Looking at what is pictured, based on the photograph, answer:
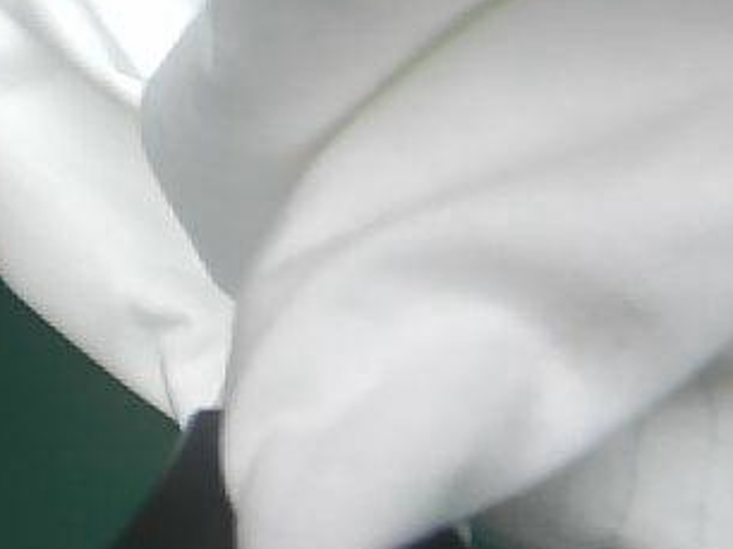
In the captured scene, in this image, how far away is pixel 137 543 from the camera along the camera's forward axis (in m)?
0.09

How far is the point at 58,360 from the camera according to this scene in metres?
0.36

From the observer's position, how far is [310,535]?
94mm

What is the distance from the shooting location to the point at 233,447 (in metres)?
0.11

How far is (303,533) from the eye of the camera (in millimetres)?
94

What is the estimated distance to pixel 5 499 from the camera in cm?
36.5
